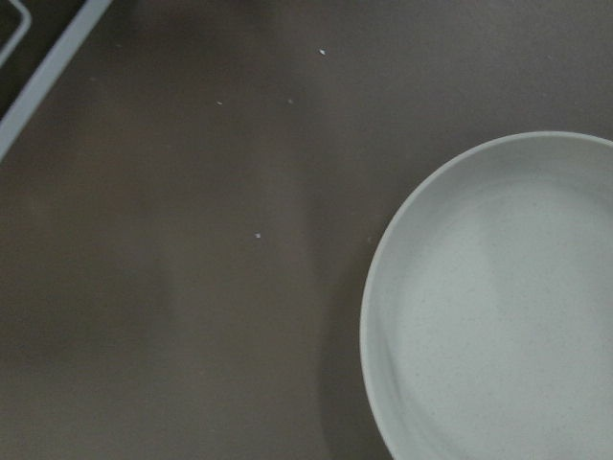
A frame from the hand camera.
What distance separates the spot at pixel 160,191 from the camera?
It's 241 mm away.
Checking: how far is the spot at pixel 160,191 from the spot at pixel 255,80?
Estimated: 81 mm.
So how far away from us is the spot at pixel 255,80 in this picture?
It's about 252 mm away.
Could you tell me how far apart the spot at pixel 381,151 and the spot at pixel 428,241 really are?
It comes to 57 mm.
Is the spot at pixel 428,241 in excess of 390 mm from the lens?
No.
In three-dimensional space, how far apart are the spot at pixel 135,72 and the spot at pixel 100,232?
Roughly 92 mm.
